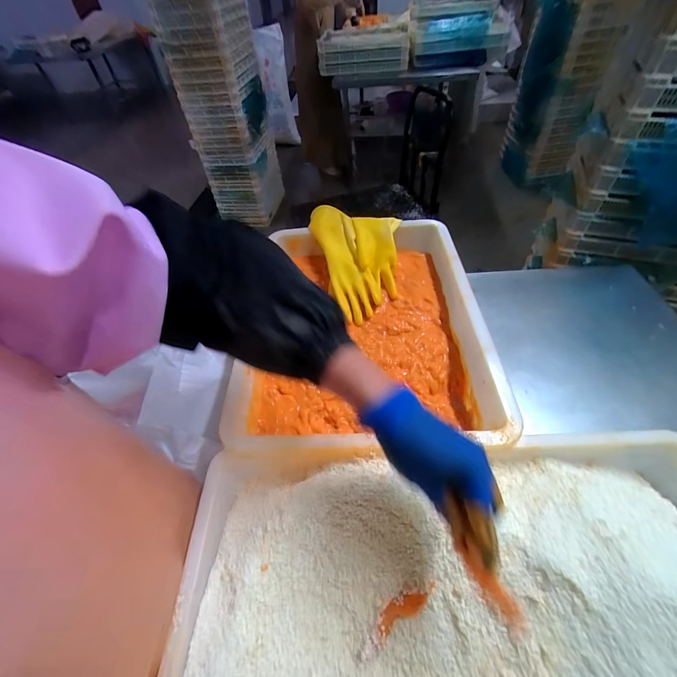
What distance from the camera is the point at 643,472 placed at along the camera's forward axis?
16.63 inches

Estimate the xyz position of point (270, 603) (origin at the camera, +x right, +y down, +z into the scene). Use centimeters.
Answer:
(-7.0, 27.3, 33.3)

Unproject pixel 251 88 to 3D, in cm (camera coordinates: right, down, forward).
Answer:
(-58.9, -169.8, 219.2)

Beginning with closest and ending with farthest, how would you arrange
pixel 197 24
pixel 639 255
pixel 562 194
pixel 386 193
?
pixel 639 255, pixel 562 194, pixel 197 24, pixel 386 193

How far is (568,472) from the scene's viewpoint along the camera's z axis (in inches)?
15.30

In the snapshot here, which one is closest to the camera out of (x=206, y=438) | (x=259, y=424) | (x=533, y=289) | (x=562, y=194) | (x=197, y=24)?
(x=259, y=424)

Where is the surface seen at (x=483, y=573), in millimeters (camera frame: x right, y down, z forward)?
(115, 186, 256)

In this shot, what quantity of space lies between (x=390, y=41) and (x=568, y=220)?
206.2 cm

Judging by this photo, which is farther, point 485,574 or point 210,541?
point 210,541

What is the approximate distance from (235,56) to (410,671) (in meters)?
2.743

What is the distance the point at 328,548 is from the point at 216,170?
2666 millimetres

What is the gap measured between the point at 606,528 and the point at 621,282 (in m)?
0.638

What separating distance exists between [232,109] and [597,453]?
2.465 metres

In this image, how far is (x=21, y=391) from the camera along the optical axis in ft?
0.670

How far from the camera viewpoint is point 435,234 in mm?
697

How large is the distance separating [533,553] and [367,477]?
17.3 cm

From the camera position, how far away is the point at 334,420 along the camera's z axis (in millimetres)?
492

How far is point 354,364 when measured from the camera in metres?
0.270

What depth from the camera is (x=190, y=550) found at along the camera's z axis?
351 millimetres

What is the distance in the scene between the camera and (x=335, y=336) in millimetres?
284

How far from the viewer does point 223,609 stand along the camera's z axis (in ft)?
1.077

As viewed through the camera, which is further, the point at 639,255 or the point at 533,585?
the point at 639,255

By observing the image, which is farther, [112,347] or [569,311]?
[569,311]
